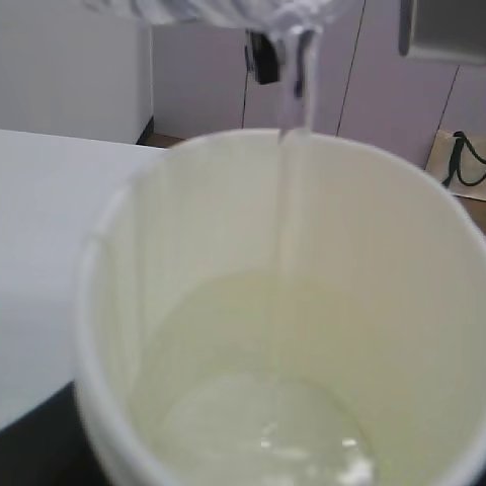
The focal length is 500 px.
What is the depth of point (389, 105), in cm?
208.9
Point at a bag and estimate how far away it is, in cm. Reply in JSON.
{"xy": [476, 167], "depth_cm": 217.2}
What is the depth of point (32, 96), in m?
0.98
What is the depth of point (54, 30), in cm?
103.7
